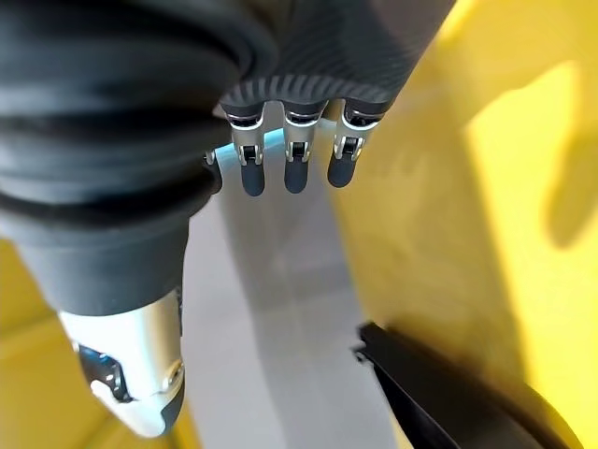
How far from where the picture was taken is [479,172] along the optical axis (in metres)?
0.185

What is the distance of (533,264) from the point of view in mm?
179

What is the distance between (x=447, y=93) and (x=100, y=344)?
0.213 meters

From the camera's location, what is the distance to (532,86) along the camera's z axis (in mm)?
140

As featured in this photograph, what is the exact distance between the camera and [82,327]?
0.067 m

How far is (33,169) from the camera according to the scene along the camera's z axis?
0.152ft

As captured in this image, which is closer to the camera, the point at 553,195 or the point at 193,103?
the point at 193,103

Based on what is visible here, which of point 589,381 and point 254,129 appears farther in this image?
point 589,381

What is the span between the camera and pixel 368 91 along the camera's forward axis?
87 mm

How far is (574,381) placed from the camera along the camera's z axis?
0.598 ft

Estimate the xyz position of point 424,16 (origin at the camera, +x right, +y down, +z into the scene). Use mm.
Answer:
(31, -49, 66)

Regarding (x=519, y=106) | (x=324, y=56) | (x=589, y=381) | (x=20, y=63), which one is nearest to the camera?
(x=20, y=63)

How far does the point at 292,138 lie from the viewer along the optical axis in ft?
0.584

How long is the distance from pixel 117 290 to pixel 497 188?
0.205m

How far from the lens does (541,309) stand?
185 millimetres

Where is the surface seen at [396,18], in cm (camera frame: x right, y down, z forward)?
(2.4, -4.8, 6.5)

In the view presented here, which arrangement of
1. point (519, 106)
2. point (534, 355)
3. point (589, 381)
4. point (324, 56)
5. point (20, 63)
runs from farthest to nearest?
point (534, 355), point (589, 381), point (519, 106), point (324, 56), point (20, 63)

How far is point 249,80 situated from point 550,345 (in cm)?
23.9

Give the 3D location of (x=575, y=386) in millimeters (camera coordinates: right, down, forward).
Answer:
(183, 93, 183)

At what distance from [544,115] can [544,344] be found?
146 mm

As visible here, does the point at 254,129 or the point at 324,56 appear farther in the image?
the point at 254,129

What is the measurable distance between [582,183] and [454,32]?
101 millimetres

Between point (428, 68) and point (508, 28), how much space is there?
5.1 cm
